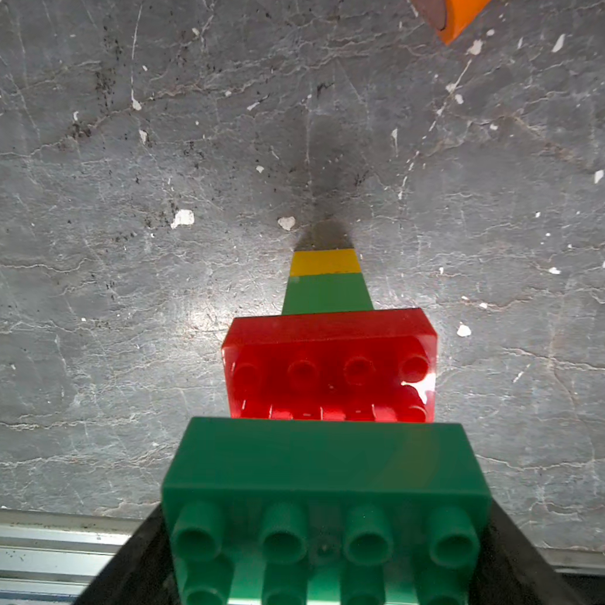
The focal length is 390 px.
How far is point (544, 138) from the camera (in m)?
0.189
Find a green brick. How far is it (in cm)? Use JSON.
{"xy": [341, 513], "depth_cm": 7.5}
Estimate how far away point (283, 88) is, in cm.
17.9
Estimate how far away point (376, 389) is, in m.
0.120
